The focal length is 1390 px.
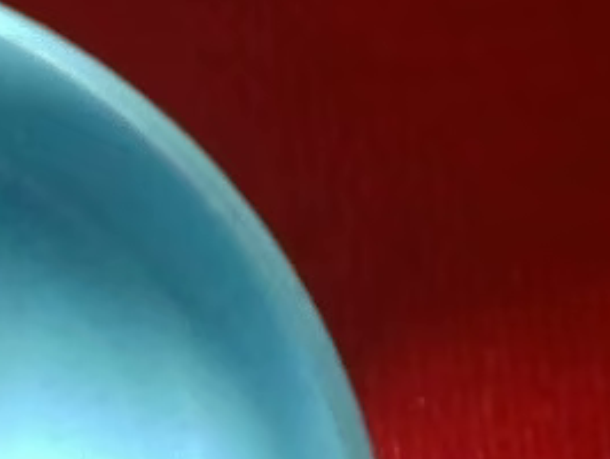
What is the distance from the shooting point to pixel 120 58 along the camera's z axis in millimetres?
168

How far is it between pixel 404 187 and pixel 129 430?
0.146 ft

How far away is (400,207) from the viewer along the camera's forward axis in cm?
17.0

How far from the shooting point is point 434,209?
0.171m

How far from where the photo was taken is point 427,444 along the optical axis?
17.1 centimetres

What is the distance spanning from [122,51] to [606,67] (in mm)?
59

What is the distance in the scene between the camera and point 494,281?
0.563 feet

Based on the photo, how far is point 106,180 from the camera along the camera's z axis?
150 millimetres

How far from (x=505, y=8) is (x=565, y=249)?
30mm

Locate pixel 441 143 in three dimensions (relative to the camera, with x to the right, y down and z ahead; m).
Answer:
(0.017, -0.010, 0.171)

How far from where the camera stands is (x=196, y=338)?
158 mm

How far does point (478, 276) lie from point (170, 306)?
0.038 metres

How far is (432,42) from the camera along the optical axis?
0.563ft

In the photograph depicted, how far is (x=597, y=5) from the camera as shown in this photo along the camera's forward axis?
0.174 meters

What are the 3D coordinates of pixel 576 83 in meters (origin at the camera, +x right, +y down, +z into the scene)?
(0.033, -0.018, 0.173)

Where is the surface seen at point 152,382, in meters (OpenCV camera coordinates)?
(-0.018, 0.018, 0.163)
